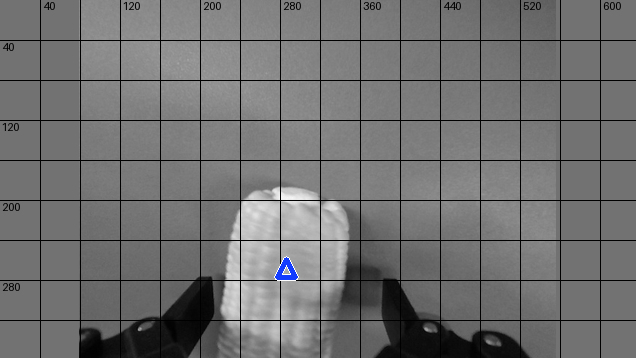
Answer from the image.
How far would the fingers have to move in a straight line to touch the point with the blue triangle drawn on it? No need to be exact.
0.05 meters

